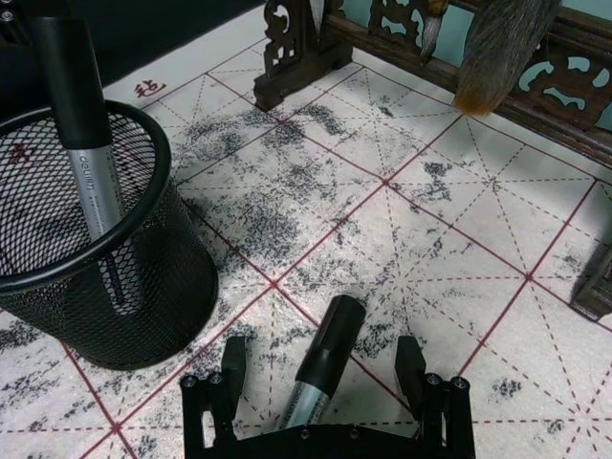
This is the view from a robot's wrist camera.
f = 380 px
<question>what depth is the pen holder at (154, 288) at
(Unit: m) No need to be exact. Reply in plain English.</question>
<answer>The camera sees the pen holder at (154, 288) at a depth of 0.15 m.</answer>
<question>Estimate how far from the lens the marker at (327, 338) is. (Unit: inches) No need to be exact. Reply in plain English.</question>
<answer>The distance between the lens and the marker at (327, 338) is 7 in.</answer>
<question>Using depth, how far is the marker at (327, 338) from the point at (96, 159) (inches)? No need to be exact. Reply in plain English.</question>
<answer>Taking depth into account, the marker at (327, 338) and the point at (96, 159) are 5 in apart.</answer>
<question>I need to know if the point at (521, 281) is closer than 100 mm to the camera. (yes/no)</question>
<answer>no</answer>
